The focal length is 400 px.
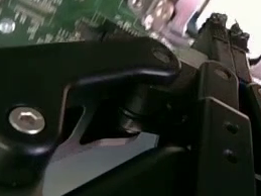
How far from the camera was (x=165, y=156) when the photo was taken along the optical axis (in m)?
0.085

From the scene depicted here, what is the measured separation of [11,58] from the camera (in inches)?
3.47

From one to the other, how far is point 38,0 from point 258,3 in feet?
0.354

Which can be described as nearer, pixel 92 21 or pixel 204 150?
pixel 204 150

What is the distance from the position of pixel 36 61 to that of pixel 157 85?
3.5 centimetres

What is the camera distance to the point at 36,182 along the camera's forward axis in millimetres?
78

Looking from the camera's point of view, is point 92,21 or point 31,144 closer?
point 31,144

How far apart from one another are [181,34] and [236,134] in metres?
0.115

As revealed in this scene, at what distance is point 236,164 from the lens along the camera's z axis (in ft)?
0.261

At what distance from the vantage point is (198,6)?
18.6cm

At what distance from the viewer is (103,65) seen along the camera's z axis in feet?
0.322

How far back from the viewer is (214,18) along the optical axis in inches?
6.20

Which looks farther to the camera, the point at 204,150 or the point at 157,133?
the point at 157,133

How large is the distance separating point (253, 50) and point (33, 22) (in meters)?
0.113

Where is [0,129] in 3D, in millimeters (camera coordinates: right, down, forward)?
(-22, 5, 72)

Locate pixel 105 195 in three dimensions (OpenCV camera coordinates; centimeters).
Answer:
(-0.4, 1.7, 7.2)

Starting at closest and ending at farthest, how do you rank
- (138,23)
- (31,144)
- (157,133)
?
(31,144) < (157,133) < (138,23)

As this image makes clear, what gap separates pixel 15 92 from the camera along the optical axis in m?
0.080

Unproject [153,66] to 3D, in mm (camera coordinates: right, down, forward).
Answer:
(6, -9, 108)

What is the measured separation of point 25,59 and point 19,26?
133 millimetres

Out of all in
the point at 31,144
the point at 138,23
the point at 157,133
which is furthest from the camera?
the point at 138,23

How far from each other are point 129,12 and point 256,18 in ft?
0.206

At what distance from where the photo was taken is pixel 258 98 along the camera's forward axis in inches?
4.52
